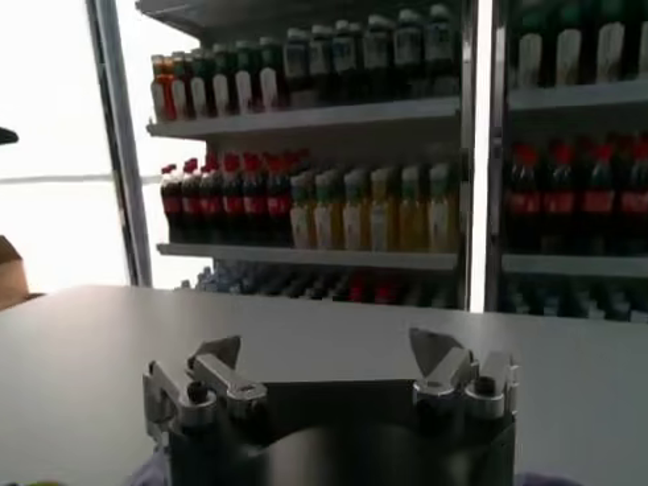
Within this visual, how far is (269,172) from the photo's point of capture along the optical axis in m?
1.18

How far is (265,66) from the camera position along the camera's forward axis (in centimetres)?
113.8

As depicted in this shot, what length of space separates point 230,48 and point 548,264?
3.184 ft

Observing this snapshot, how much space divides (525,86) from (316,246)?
0.62 meters

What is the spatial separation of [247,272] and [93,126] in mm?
1288

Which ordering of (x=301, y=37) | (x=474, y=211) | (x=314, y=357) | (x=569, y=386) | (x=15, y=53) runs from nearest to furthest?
(x=569, y=386), (x=314, y=357), (x=474, y=211), (x=301, y=37), (x=15, y=53)

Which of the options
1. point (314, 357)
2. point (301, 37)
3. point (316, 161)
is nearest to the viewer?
point (314, 357)

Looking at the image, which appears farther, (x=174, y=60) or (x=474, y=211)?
(x=174, y=60)

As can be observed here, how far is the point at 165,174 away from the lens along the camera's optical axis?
51.09 inches

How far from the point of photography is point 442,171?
1.04 m

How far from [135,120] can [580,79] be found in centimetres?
182.2

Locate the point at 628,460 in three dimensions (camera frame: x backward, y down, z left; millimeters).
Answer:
(-297, 149, -209)

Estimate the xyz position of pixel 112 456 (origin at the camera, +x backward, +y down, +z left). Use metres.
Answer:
(-0.329, 0.165, 0.164)

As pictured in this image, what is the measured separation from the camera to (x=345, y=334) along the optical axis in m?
0.51

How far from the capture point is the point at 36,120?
7.155 ft

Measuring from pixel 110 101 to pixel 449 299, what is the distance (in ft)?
3.53

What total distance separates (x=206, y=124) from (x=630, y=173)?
3.359 ft

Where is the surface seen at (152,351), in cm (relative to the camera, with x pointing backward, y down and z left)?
(-49.4, 12.6, 19.8)

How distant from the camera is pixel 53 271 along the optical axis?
239.9 cm

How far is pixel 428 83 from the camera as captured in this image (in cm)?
103.0

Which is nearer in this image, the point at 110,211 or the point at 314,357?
the point at 314,357

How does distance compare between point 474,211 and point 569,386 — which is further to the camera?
point 474,211

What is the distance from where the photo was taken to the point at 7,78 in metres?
2.18
